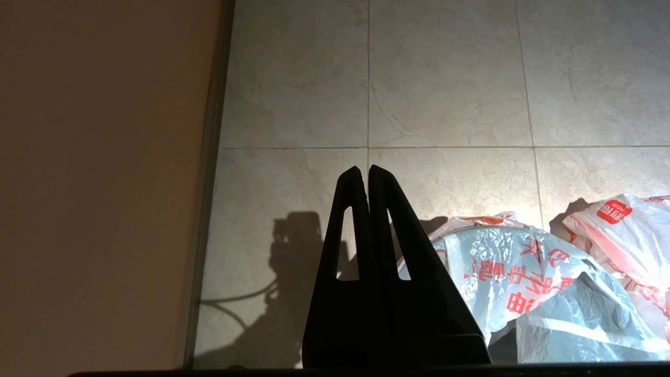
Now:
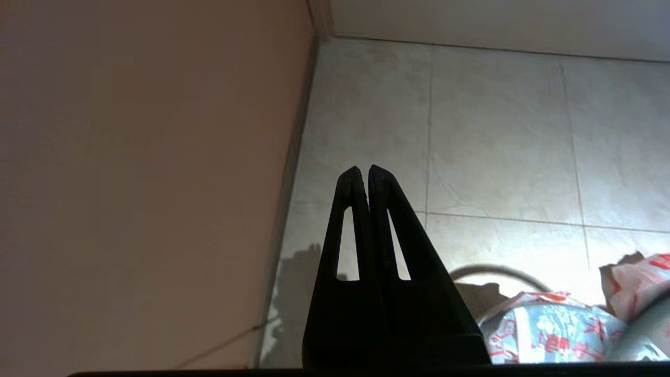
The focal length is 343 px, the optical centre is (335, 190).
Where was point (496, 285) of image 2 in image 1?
[444, 218]
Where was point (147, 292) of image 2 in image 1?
out of view
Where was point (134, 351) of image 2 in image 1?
out of view
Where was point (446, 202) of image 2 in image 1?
[389, 134]
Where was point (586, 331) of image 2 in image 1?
[522, 252]
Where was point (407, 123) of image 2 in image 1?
[343, 50]
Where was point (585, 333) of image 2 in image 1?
[522, 255]
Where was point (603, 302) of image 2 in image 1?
[552, 225]
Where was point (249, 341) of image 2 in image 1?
[180, 304]
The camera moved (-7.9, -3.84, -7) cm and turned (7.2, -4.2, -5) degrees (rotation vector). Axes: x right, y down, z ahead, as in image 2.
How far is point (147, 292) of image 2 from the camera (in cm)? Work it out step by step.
Match in image 1: out of view, so can't triangulate
Depth: about 35.4 cm
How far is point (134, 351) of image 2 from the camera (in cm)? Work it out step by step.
Match in image 1: out of view, so can't triangulate
Depth: about 34.2 cm
